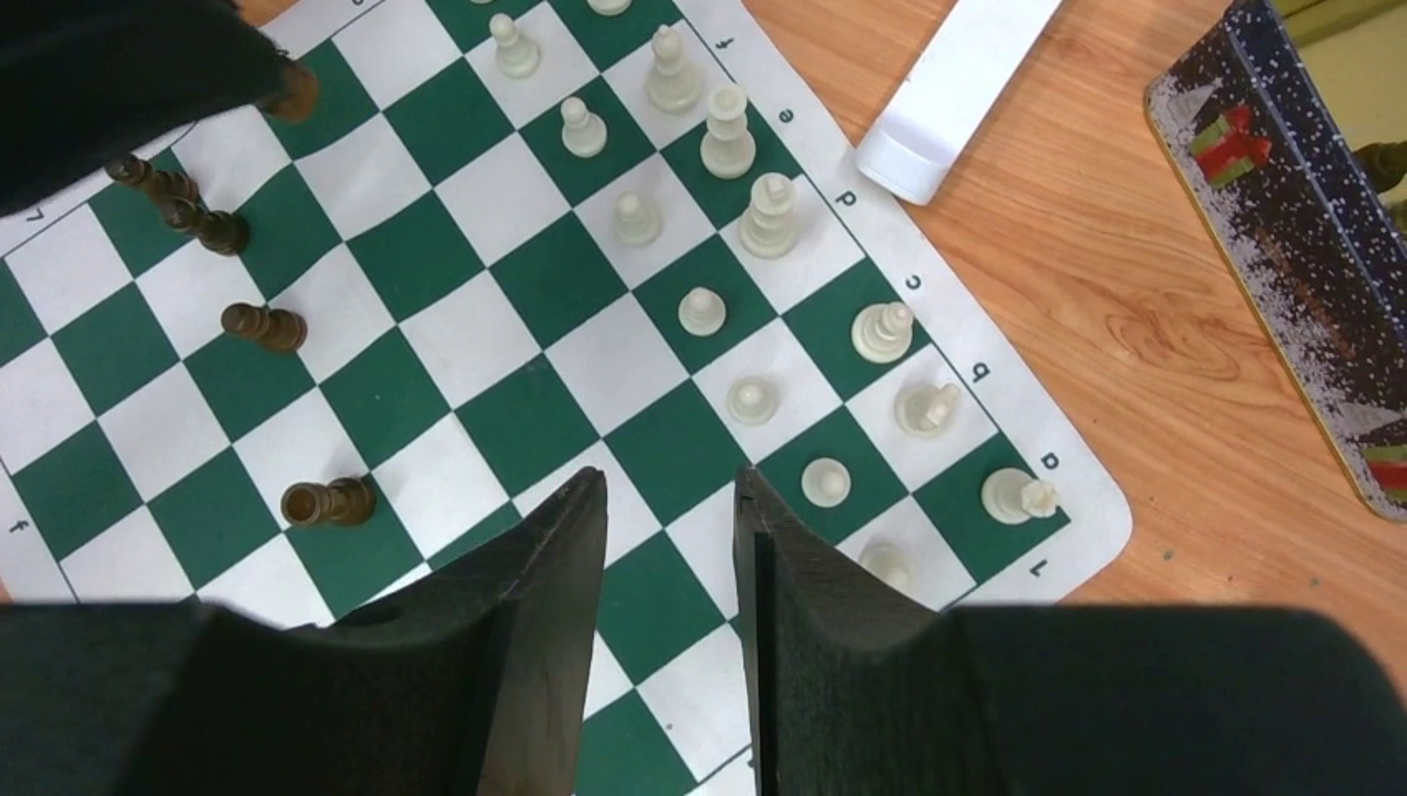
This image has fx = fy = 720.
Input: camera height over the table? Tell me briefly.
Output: The lens's height over the table is 24.6 cm.
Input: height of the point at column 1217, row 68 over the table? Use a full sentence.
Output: Measured up from the table, the point at column 1217, row 68 is at 3.4 cm.
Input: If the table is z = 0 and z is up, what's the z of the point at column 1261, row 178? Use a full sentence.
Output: Measured up from the table, the point at column 1261, row 178 is at 2.9 cm.
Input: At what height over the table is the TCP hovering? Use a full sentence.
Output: To bring its tips level with the table, the hand must descend 9.6 cm.
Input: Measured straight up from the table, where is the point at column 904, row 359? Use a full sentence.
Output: Relative to the table, the height of the point at column 904, row 359 is 0.0 cm.
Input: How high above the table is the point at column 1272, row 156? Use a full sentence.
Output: Measured up from the table, the point at column 1272, row 156 is at 3.6 cm.
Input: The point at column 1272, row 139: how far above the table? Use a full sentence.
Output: The point at column 1272, row 139 is 3.9 cm above the table.
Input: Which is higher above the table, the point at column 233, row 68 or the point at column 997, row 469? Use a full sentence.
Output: Of the point at column 233, row 68 and the point at column 997, row 469, the point at column 233, row 68 is higher.
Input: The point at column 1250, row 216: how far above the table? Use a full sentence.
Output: The point at column 1250, row 216 is 1.8 cm above the table.
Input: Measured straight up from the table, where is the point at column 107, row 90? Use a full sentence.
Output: Measured up from the table, the point at column 107, row 90 is at 12.3 cm.
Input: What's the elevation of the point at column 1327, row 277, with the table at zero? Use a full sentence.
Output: Relative to the table, the height of the point at column 1327, row 277 is 3.2 cm.
